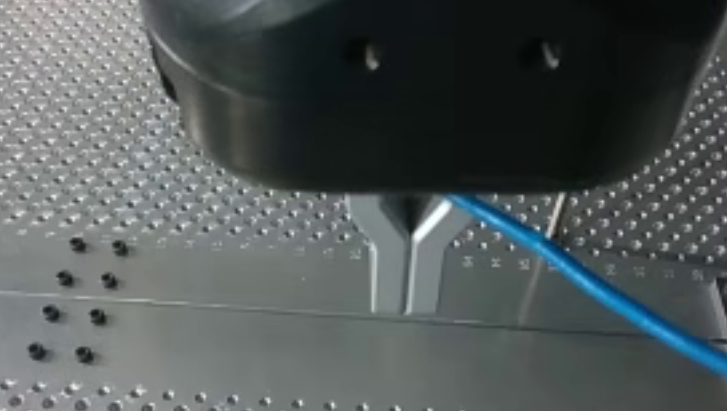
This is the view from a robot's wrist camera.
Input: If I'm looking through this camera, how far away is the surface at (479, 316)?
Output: 21.4 inches
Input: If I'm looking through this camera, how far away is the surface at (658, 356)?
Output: 20.7 inches
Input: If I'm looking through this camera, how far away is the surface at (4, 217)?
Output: 23.1 inches
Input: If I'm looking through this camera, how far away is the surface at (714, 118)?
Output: 27.3 inches
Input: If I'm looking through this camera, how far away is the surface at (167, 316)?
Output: 21.0 inches
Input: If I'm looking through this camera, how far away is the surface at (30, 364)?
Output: 19.8 inches
